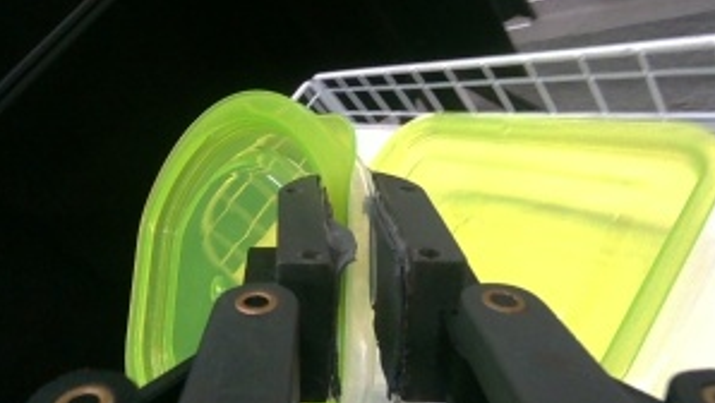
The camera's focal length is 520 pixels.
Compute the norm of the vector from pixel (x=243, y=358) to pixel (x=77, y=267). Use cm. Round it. About 123 cm apart.
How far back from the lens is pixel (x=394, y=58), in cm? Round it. 161 cm, roughly.
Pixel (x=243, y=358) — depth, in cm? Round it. Depth: 6 cm.
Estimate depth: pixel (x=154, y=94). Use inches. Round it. 46 in from the camera.
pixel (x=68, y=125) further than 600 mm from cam Yes.
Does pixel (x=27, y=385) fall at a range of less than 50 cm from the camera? No.
